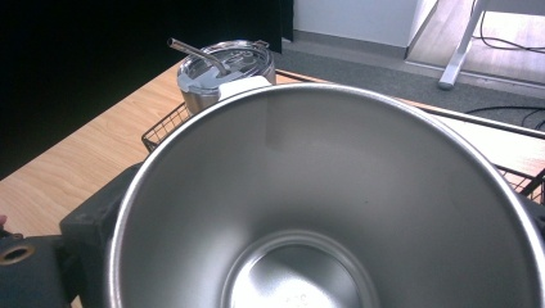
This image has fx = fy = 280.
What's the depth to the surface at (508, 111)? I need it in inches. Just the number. 52.0
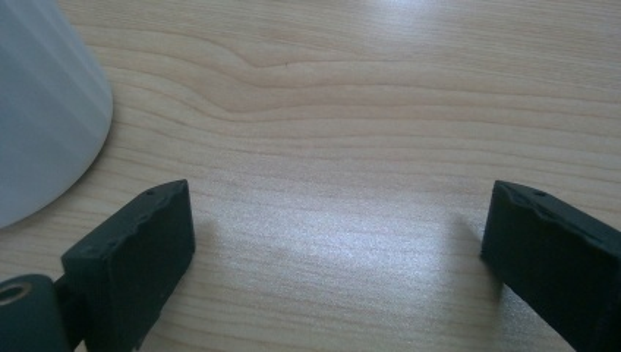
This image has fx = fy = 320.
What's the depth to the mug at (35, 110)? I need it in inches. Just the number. 3.4
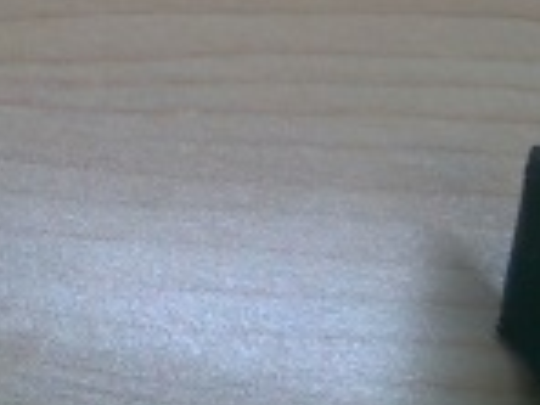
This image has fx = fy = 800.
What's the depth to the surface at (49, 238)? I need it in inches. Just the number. 4.2
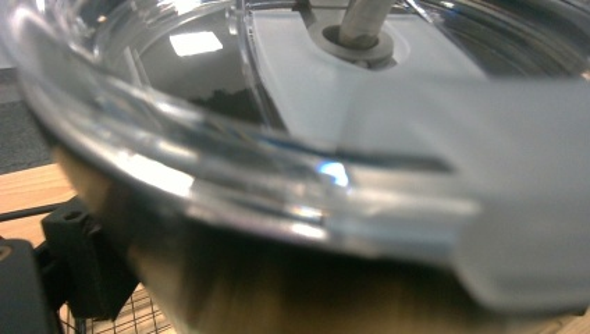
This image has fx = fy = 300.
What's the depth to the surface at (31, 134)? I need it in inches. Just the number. 45.6
